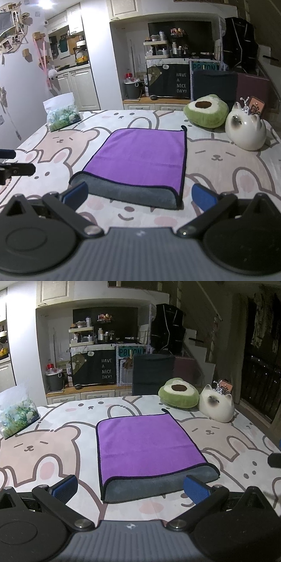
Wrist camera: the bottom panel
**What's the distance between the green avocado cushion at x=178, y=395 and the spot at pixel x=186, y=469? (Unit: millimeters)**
around 340 millimeters

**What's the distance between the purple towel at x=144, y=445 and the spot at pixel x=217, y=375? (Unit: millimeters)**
around 3043 millimeters

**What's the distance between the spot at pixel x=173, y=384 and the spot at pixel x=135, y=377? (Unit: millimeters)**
around 691 millimeters

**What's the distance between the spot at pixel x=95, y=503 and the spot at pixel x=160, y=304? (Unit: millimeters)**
around 2195 millimeters

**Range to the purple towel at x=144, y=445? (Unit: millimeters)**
around 465 millimeters

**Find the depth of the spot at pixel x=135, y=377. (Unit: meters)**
around 1.325 meters

